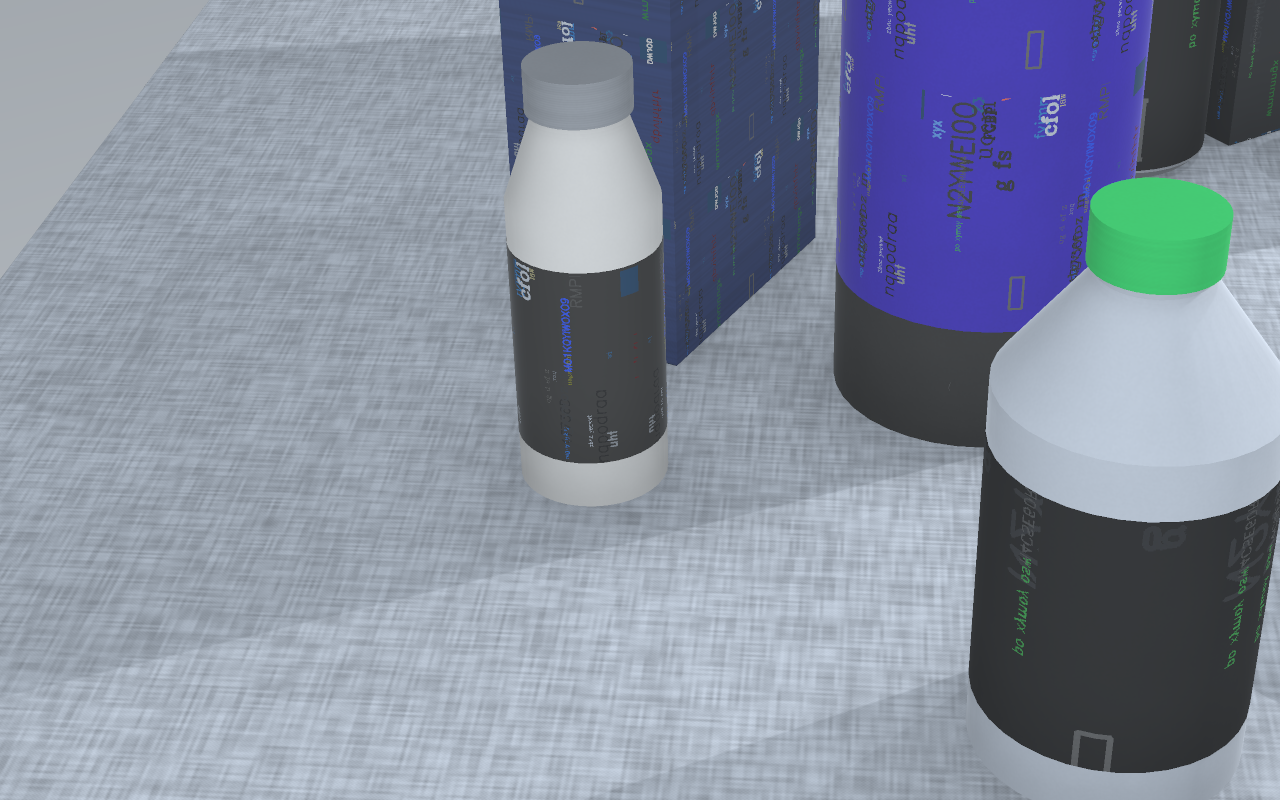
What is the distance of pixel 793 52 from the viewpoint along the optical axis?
70.6 cm

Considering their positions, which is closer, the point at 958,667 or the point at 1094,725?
the point at 1094,725

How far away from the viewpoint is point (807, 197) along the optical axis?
2.446 ft

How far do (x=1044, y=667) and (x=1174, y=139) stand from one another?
1.153ft

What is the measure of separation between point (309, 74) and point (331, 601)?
372mm

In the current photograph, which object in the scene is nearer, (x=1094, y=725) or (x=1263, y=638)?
(x=1094, y=725)

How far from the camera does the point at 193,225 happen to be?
0.784 m

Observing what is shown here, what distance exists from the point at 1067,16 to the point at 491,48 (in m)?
0.393

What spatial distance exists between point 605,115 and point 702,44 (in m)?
0.091

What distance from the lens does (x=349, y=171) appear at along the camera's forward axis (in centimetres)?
81.9

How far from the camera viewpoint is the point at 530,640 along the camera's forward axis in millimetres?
570

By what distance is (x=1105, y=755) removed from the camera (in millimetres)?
495

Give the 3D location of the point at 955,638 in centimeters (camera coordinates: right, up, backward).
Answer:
(8.3, -6.3, -56.6)

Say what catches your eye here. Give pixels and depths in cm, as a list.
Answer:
- bottle [1127, 516]: 46.0 cm

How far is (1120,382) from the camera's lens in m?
0.456

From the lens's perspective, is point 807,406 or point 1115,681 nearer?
point 1115,681

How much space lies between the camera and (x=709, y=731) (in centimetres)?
53.7

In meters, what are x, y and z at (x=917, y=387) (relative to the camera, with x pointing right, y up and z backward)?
(0.083, 0.004, -0.639)
